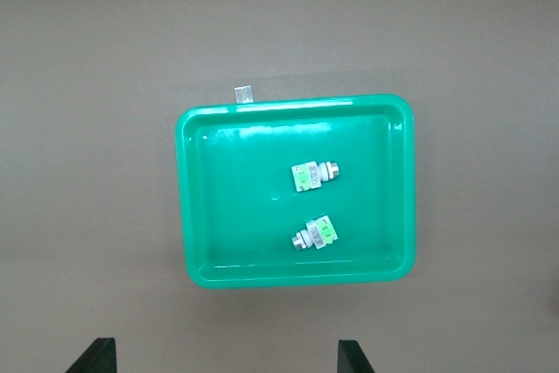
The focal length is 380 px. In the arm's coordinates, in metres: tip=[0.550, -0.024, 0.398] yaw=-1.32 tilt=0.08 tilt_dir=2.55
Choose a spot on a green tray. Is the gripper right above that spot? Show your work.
Green tray: at (243, 208)
Going straight down, the gripper lands at: (261, 209)
Offset right in the picture ≈ -0.027 m
Offset up in the picture ≈ 0.001 m
Picture right, in the arm's axes = (cos(yaw), sin(yaw)) = (cos(-1.32), sin(-1.32)) = (0.248, -0.969)
Picture up, in the arm's axes = (-sin(yaw), cos(yaw)) = (0.969, 0.248)
Move = offset right × picture right + offset up × picture up = -0.027 × (0.248, -0.969) + 0.001 × (0.969, 0.248) = (-0.006, 0.026) m
New position = tip + move = (0.550, -0.024) + (-0.006, 0.026) = (0.544, 0.002) m
Distance to move = √((-0.006)² + 0.026²) = 0.027 m
Lined up (within 0.02 m)? 0.027 ≥ 0.02, so no
